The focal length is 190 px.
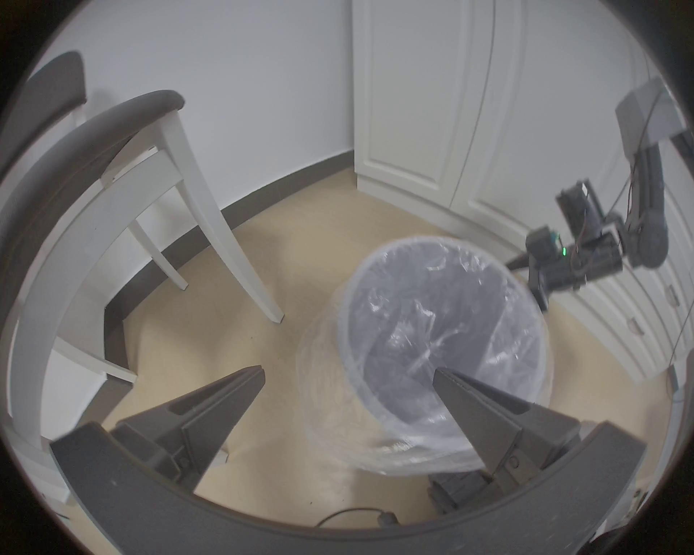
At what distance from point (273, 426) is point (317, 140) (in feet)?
3.21

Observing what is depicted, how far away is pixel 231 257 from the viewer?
0.24m

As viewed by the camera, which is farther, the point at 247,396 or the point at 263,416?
the point at 263,416

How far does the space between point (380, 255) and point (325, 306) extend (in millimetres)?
267

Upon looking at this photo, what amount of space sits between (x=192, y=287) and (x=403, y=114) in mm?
831

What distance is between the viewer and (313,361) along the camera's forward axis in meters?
0.37

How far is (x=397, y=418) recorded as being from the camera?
11.6 cm

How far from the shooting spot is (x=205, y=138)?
0.39 meters

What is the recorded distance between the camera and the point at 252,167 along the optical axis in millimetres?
572

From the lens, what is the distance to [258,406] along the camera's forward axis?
30.9 cm

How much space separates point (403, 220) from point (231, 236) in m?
0.57

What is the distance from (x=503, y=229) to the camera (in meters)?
0.43

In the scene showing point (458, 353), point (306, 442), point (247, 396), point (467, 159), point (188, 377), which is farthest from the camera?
point (467, 159)

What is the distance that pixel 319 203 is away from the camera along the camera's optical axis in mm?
717

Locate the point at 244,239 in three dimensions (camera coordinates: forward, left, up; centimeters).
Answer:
(60.5, 36.2, 13.9)

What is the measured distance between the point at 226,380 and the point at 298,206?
2.433 ft

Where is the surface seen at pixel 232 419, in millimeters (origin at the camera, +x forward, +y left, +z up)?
(61, 49, -61)

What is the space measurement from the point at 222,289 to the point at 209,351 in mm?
183

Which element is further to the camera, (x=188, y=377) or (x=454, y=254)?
(x=188, y=377)

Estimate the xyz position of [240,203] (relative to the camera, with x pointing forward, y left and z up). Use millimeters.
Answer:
(617, 398, 282)

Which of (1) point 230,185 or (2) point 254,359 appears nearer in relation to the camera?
(2) point 254,359

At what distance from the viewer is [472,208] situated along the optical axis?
0.47 m

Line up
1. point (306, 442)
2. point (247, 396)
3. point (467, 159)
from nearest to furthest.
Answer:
point (247, 396) → point (306, 442) → point (467, 159)
